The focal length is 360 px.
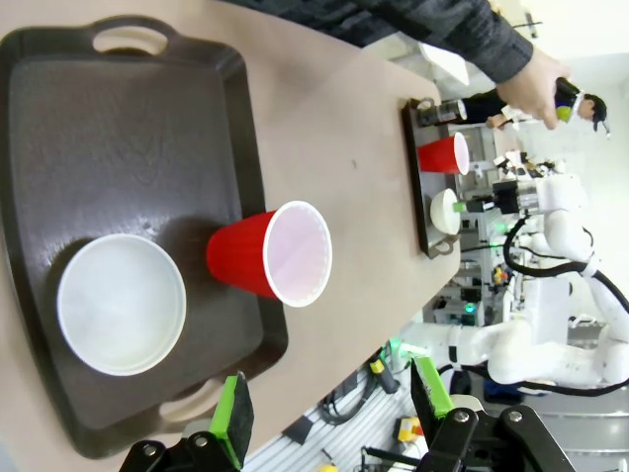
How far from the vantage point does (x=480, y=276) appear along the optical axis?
2677 millimetres

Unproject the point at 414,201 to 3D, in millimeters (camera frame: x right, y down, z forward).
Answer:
(237, -82, 823)

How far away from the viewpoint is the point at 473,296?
2673mm

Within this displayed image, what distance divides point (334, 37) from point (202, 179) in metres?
0.415

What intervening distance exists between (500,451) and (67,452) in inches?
13.66

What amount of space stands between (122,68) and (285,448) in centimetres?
71.0

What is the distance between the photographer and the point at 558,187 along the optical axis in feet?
2.375

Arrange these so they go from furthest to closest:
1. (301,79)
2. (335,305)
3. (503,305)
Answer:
1. (503,305)
2. (335,305)
3. (301,79)

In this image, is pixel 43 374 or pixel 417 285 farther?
pixel 417 285

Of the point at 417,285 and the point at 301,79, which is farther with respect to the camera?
the point at 417,285

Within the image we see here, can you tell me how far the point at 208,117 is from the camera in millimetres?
379

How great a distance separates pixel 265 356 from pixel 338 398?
0.450 m

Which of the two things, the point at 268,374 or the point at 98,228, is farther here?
the point at 268,374

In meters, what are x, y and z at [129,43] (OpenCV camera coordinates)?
(-0.188, -0.197, 0.294)

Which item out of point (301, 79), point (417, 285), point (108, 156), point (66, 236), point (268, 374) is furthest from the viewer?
point (417, 285)

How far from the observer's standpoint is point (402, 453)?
39.45 inches

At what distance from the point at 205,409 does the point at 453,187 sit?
0.917m

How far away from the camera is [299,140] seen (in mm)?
508

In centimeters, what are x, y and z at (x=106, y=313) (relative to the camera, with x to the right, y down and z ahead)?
(-18.6, 6.8, 27.9)

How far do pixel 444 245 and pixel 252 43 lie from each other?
2.390 feet

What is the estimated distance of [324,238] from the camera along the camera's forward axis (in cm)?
36.3

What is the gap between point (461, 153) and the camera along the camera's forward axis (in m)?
0.800

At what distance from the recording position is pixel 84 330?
0.838 feet
